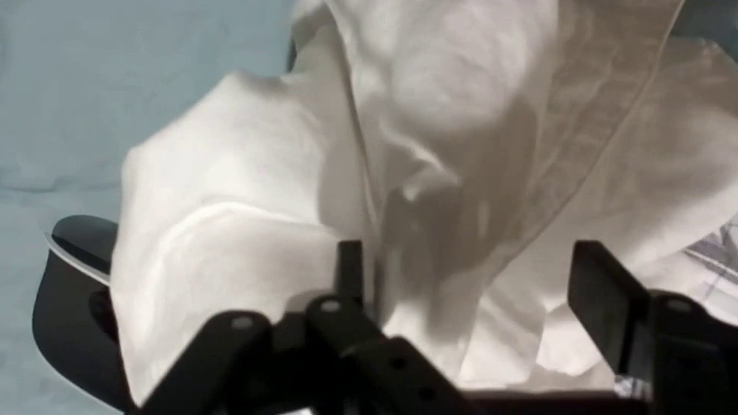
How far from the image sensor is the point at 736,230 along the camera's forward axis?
31.5 cm

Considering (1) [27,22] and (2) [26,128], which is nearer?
(1) [27,22]

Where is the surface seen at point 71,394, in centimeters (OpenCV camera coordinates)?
(-28.7, 18.1, 53.1)

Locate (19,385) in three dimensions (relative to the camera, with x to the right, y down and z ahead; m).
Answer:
(-0.341, 0.175, 0.538)

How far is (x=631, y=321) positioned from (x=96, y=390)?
46.0 centimetres

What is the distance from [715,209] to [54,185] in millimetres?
452

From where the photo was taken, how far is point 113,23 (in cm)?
38.1

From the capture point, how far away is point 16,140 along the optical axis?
43.5 centimetres

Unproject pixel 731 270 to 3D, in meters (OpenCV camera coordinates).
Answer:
(0.195, 0.034, 0.298)

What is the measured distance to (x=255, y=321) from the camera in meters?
0.12

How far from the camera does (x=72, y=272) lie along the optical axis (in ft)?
1.51

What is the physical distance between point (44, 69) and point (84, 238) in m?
0.14

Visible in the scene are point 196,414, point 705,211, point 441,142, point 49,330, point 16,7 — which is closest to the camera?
point 196,414

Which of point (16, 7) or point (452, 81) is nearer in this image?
point (452, 81)

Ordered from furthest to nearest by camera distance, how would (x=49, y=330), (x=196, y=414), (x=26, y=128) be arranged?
(x=49, y=330)
(x=26, y=128)
(x=196, y=414)

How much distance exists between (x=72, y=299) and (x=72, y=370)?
61mm

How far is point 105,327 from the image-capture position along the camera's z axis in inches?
18.30

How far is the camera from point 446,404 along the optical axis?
0.280 feet

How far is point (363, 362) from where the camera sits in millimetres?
95

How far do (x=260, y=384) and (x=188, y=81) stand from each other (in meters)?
0.32

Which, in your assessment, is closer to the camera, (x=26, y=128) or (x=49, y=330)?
(x=26, y=128)

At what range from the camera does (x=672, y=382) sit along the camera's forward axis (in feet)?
0.30

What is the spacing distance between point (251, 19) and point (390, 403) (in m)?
0.33
